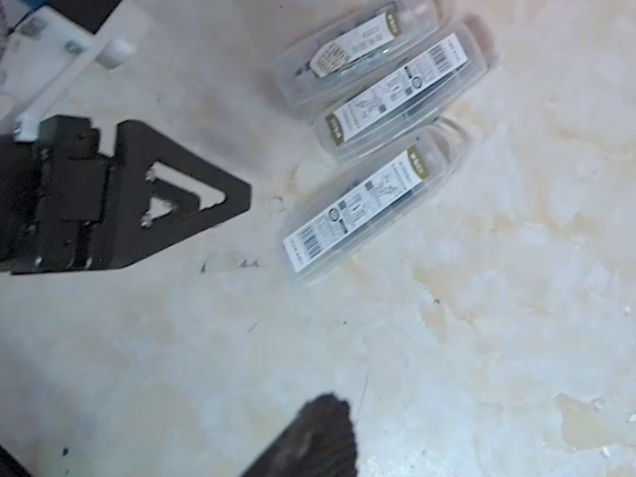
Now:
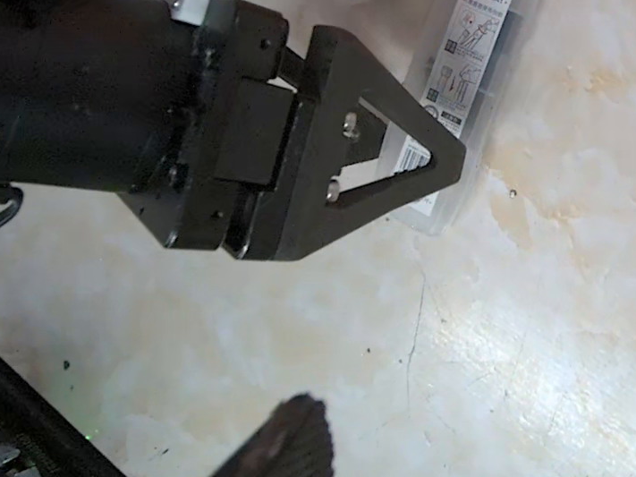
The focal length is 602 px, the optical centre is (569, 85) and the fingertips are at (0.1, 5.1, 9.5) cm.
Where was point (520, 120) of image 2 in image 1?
[444, 250]
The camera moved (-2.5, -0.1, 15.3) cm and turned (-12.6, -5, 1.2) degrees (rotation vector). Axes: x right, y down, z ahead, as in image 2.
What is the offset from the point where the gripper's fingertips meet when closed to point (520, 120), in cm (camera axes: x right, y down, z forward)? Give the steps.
Same point in image 1: (444, 250)
Lens distortion: small
Without the rotation = (444, 250) rotated by (12.6, 5, -1.2) degrees = (503, 114)
Disparity in x = 503 − 520 = -17 px
Pixels from centre = 503 − 569 = -66 px
Depth = (focal length × move right − pixels from centre × move ahead) / disparity = (602 × (-2.5) − (-66) × 15.3) / (-17) = (-1505 − (-1009.8)) / (-17) = -495.2 / (-17) = 29.1 cm
Right of the camera ≈ -2.3 cm
Down from the camera ≈ 1.5 cm
From the fingertips = (right, down, depth) − fingertips = (-2.3, 1.5, 29.1) − (0.1, 5.1, 9.5) = (-2.4, -3.6, 19.6) cm
Between the fingers? no
